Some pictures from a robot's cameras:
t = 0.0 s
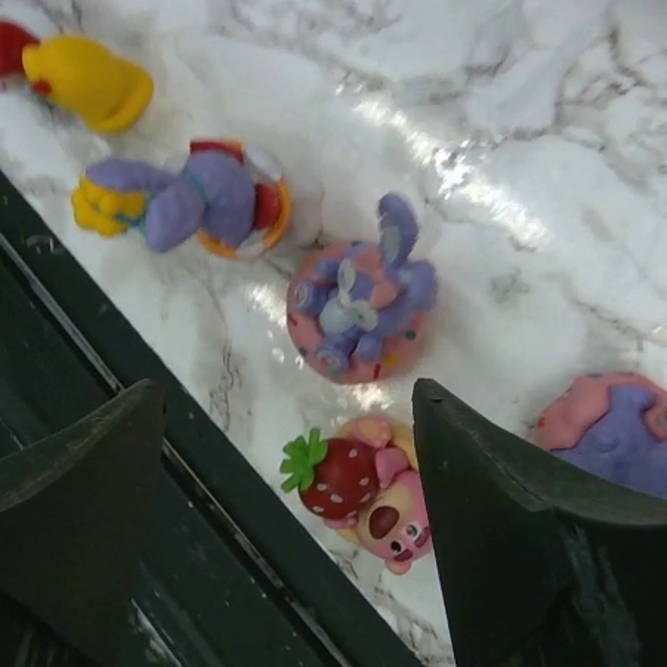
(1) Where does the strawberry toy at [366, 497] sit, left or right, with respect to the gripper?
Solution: Right
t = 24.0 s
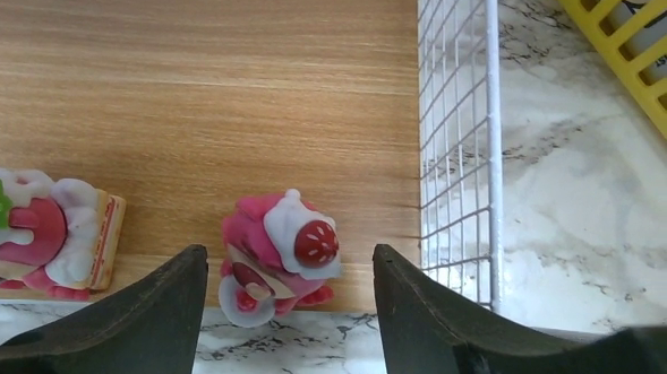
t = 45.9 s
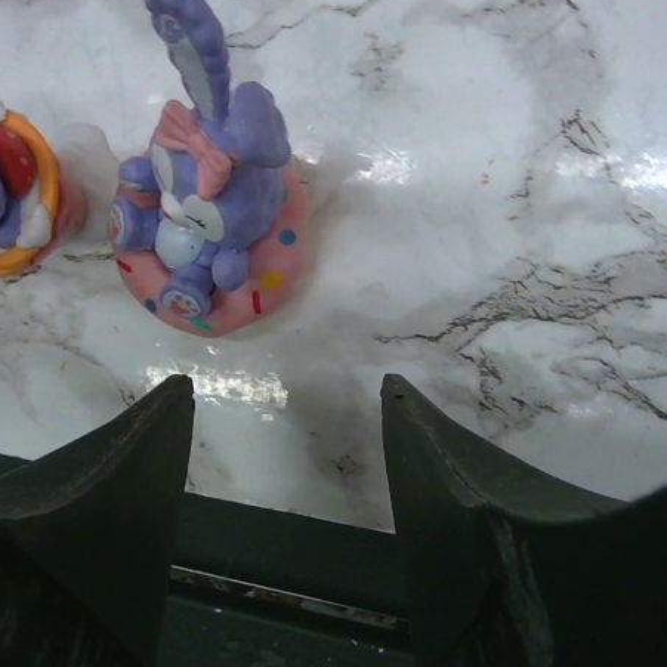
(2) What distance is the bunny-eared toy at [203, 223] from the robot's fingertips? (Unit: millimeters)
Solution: 47 mm
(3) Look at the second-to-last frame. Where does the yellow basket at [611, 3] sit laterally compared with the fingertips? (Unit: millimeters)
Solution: 137 mm to the right
